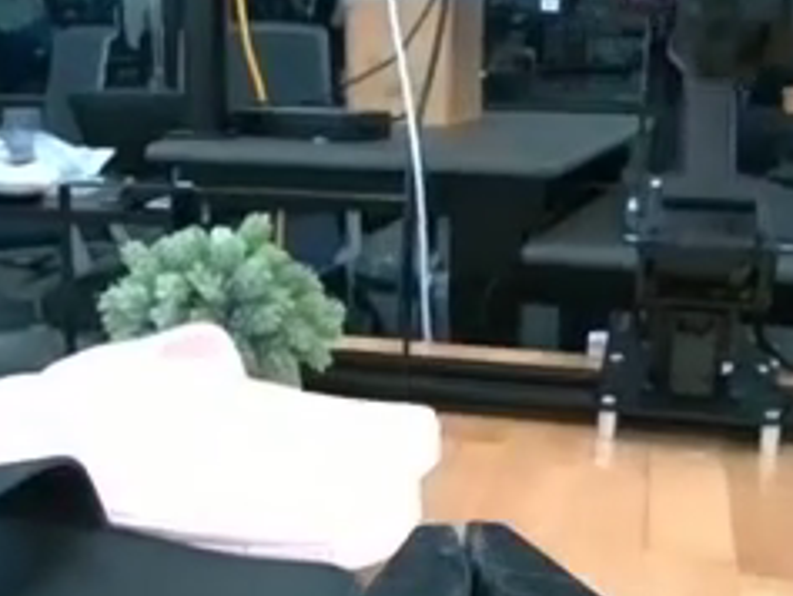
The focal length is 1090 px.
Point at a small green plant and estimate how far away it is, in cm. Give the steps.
Pixel: (215, 276)
Opposite edges: (121, 257), (344, 318)
Span in pixels = √((344 - 121)² + (318 - 257)²) = 231 px
Actual span ≈ 14.9 cm
Distance from the camera = focal length · actual span / span in pixels = 1090 · 14.9 / 231 = 70.3 cm
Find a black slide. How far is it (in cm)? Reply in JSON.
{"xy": [75, 594], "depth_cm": 38.5}
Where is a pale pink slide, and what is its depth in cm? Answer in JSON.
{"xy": [245, 467], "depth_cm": 50.4}
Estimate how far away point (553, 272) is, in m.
1.07
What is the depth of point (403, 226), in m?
1.11
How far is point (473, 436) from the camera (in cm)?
74.0
